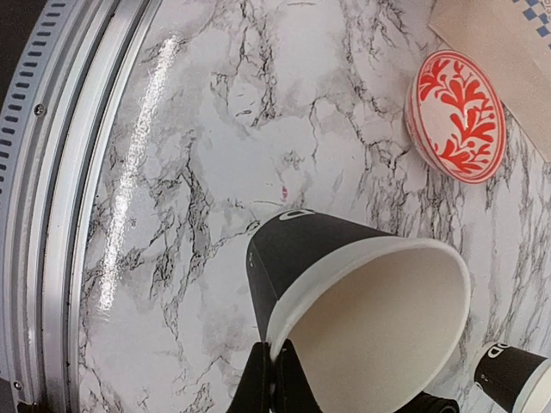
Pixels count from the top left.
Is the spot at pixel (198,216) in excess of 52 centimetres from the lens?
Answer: no
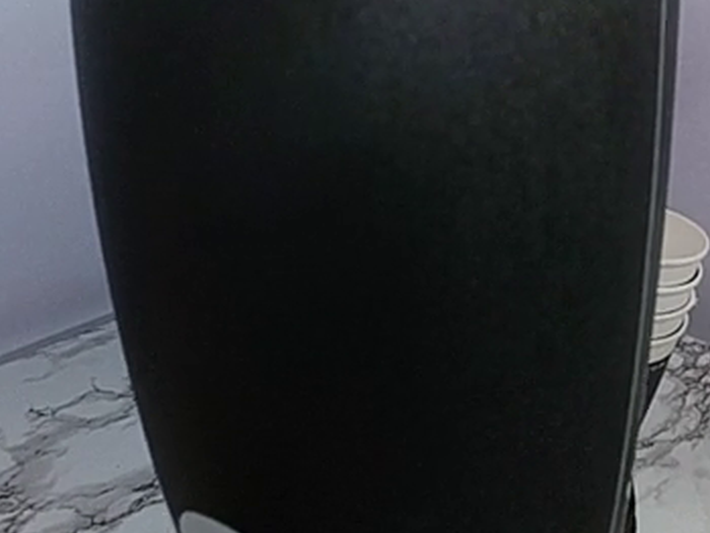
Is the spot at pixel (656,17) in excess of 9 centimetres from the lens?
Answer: no
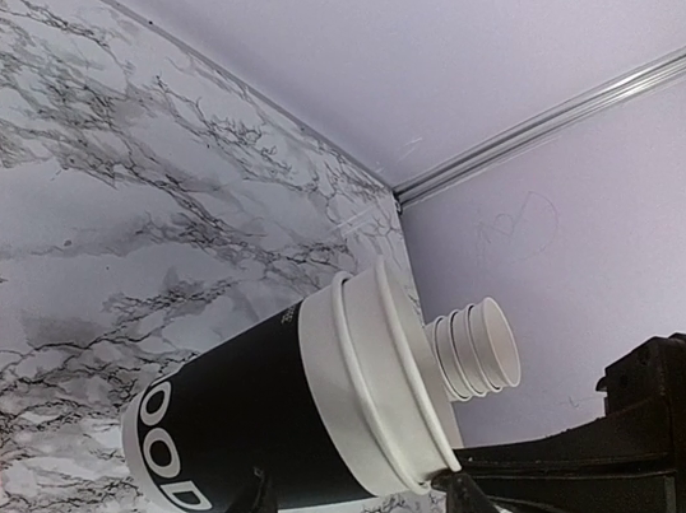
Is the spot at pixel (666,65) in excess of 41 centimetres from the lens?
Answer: yes
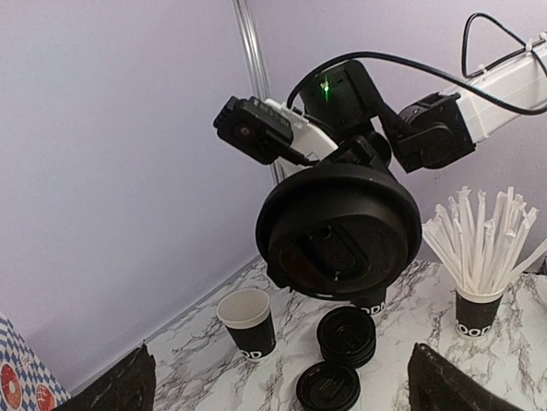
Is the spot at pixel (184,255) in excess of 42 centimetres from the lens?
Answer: yes
